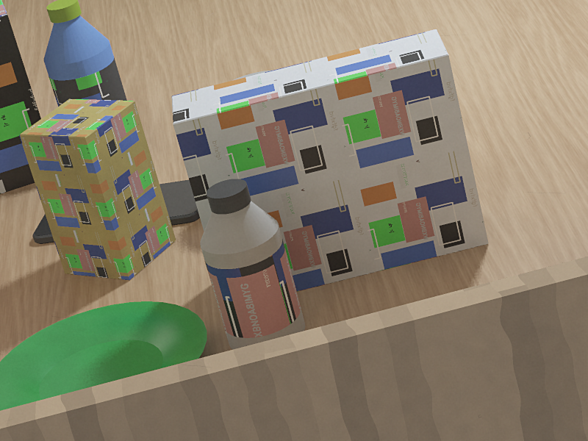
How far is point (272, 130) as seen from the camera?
1333 millimetres

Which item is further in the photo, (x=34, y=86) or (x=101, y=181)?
(x=34, y=86)

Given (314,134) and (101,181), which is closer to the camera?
(314,134)

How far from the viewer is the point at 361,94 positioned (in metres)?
1.327

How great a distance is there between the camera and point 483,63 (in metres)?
1.716

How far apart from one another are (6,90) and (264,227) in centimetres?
47.1

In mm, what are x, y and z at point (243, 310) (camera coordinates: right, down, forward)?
(-37, 65, 1303)

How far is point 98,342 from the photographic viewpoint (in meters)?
1.384

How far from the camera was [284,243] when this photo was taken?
137.3 centimetres

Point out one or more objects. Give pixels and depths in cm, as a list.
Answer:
- bottle [248, 268]: 128.7 cm
- box [343, 156]: 134.7 cm

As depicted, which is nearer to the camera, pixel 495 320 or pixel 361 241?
pixel 495 320

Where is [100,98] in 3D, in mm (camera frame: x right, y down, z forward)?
(-181, -114, 1678)

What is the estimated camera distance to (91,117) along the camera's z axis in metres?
1.458

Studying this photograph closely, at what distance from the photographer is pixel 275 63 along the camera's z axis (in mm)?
1848

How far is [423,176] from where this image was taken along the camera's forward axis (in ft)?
4.458

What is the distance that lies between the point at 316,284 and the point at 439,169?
13.2 centimetres

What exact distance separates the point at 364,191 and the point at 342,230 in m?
0.036

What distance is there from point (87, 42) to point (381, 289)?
1.482ft
